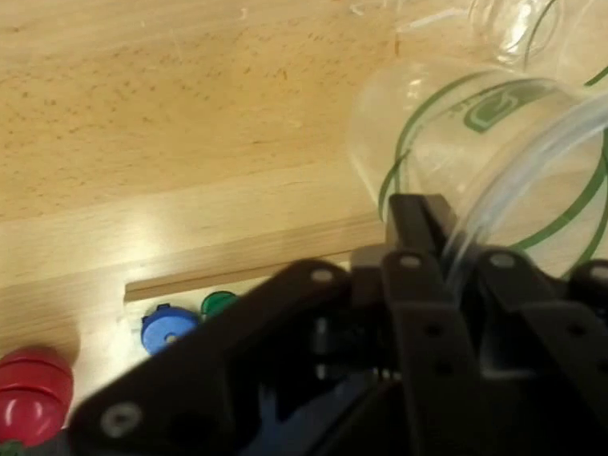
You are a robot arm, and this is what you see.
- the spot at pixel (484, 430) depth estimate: 73 mm
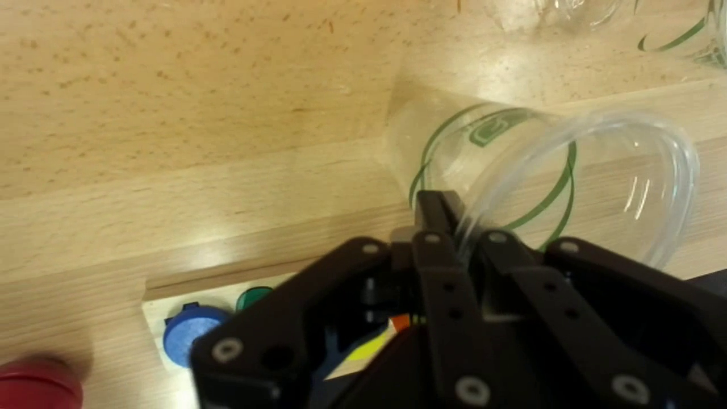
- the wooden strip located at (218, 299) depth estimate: 231 mm
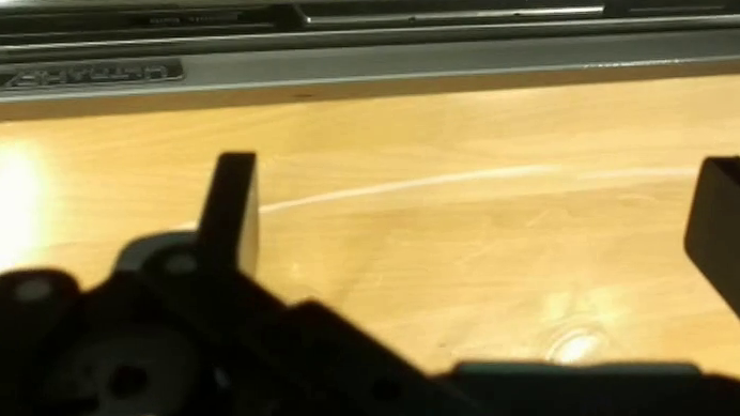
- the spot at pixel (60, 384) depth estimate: 97 mm
